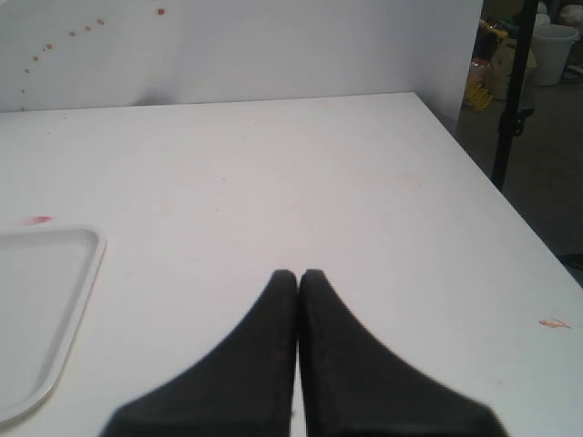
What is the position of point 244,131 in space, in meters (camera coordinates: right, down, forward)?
(-0.065, -0.097, 0.636)

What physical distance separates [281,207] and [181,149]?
191 mm

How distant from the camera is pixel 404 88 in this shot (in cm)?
73.1

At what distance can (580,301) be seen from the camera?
1.191 ft

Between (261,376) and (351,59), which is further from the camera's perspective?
(351,59)

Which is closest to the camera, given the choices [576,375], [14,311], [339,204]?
[576,375]

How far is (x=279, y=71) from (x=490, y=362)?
0.518m

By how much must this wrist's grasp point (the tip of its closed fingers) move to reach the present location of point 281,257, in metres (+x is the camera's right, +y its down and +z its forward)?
(-0.010, 0.020, 0.296)

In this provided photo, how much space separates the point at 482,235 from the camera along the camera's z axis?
434 millimetres

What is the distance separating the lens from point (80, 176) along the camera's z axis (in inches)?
21.36

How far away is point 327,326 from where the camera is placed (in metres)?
0.086

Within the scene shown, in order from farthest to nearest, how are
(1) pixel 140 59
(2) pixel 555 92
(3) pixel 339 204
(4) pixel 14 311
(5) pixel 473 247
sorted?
1. (2) pixel 555 92
2. (1) pixel 140 59
3. (3) pixel 339 204
4. (5) pixel 473 247
5. (4) pixel 14 311

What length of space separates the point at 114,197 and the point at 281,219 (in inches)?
7.64

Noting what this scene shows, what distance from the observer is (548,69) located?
2811 millimetres

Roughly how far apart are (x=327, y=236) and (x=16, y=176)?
386 millimetres

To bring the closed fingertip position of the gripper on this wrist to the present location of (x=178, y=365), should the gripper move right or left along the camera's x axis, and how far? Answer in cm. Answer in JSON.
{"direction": "left", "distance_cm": 8.2}

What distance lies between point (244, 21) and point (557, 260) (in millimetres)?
501

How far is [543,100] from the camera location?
8.610 ft

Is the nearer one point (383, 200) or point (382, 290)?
point (382, 290)

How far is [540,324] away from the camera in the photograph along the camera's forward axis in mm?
345

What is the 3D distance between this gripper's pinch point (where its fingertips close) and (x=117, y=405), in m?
0.237

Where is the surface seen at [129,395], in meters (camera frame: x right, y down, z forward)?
(-0.109, 0.132, 0.306)

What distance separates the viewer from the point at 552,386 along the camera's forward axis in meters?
0.302

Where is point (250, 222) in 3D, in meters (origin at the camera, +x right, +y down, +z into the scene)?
(-0.042, 0.023, 0.460)

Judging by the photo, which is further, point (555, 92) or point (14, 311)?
point (555, 92)

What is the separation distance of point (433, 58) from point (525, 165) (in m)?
1.571

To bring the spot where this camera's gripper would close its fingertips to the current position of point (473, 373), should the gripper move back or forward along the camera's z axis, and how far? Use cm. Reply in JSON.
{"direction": "forward", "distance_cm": 19.3}
